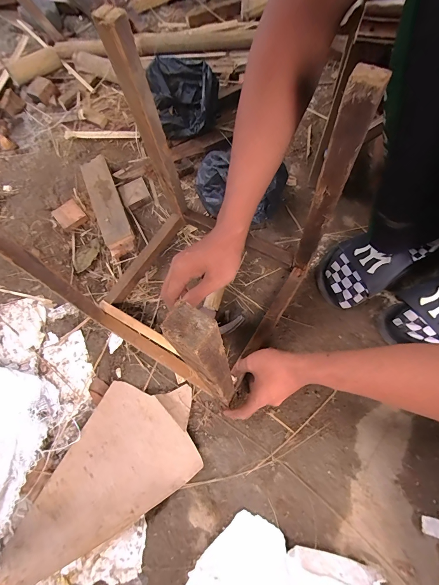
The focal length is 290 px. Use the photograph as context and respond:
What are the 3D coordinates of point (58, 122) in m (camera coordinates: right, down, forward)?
(-0.419, -0.441, 0.765)

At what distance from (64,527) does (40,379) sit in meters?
0.22

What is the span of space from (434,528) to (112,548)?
1.462ft

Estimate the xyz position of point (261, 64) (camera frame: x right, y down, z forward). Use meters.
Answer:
(0.045, -0.243, 0.315)

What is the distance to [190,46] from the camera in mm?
819

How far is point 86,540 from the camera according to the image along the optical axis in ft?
1.34

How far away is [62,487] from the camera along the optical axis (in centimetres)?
44.3

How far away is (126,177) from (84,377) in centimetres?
43.4

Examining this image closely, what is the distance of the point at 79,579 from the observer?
1.338ft

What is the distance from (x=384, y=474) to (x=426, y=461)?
0.07 m

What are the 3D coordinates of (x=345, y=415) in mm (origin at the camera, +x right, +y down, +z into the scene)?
(202, 196, 469)

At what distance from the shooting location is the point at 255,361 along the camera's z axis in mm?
416

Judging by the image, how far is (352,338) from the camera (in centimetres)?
51.4

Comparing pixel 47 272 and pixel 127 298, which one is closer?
pixel 47 272

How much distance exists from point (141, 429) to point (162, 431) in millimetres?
37

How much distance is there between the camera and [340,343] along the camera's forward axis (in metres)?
0.52

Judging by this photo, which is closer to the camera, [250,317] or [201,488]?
[201,488]

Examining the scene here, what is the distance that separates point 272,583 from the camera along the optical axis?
38.8 cm

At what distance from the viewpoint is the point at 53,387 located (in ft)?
1.66

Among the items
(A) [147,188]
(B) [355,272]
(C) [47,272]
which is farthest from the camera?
(A) [147,188]

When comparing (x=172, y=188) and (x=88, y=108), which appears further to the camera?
(x=88, y=108)

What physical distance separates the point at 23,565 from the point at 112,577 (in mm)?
122

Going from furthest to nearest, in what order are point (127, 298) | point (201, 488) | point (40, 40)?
point (40, 40), point (127, 298), point (201, 488)
